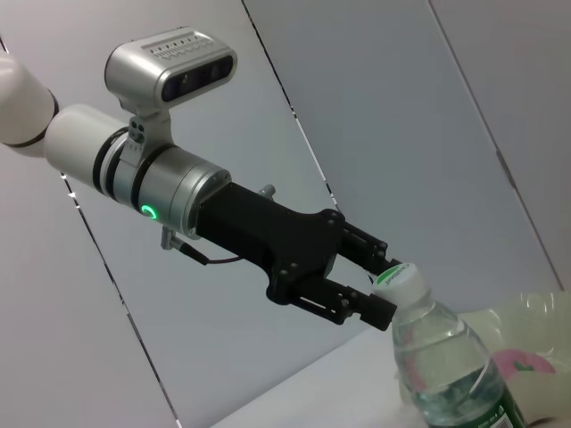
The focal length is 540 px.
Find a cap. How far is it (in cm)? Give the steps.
Location: (399, 279)
Opposite edges: (383, 298), (420, 273)
Size in pixels = sqrt((420 - 383)^2 + (298 - 273)^2) = 45 px
True size ≈ 3.1 cm
Depth = focal length * true size / size in pixels = 540 * 3.1 / 45 = 37.2 cm
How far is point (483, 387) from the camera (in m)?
0.358
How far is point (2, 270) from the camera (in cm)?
77.4
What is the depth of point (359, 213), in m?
0.929
